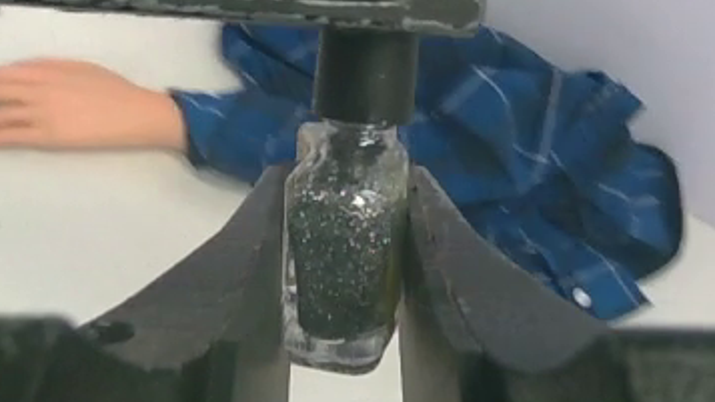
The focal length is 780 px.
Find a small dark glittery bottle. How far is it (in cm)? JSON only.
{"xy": [347, 183], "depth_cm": 11.7}
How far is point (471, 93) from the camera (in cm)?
67.3
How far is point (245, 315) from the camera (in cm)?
8.4
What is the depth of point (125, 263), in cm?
57.1
